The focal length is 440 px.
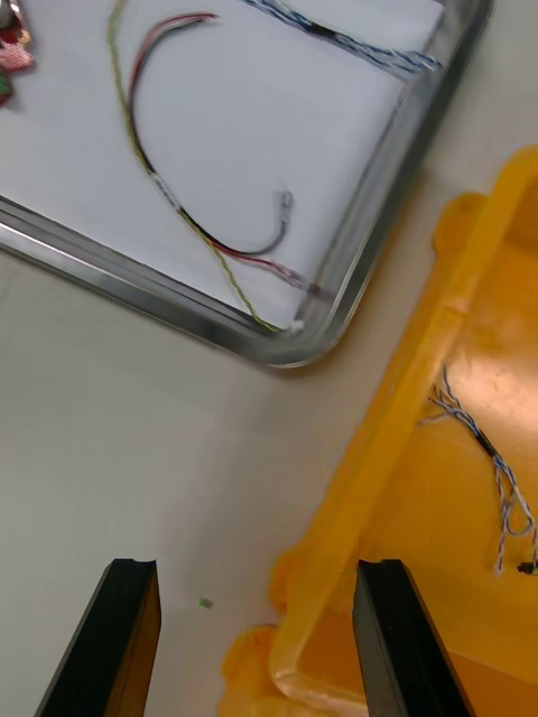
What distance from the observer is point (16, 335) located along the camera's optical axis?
0.26 metres

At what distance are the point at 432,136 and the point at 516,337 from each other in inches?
5.49

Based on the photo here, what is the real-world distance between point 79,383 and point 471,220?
243 mm

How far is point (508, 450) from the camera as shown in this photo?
0.965ft

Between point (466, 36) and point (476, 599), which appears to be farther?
point (476, 599)

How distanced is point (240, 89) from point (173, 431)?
0.688 ft

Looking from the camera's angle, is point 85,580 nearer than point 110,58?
No

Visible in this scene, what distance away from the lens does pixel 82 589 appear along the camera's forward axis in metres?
0.27

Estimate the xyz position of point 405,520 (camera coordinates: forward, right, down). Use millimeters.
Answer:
(293, 97, 108)

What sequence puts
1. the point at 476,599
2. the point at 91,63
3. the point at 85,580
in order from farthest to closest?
the point at 476,599
the point at 85,580
the point at 91,63

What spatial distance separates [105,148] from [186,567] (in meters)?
0.26

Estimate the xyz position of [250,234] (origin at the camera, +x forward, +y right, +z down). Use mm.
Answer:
(268, -5, -75)

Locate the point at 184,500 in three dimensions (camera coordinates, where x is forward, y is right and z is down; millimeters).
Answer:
(275, -47, 88)

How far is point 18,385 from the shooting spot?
260mm

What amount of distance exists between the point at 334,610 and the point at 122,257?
0.27 metres

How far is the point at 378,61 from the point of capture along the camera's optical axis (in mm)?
268

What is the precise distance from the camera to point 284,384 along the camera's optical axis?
27.8 cm

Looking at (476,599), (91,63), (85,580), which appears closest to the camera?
(91,63)

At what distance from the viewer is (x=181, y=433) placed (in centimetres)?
27.1

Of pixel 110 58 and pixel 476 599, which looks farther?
pixel 476 599

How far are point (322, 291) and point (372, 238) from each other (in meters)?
0.04

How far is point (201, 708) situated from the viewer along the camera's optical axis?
290mm

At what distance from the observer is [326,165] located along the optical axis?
26.9 cm
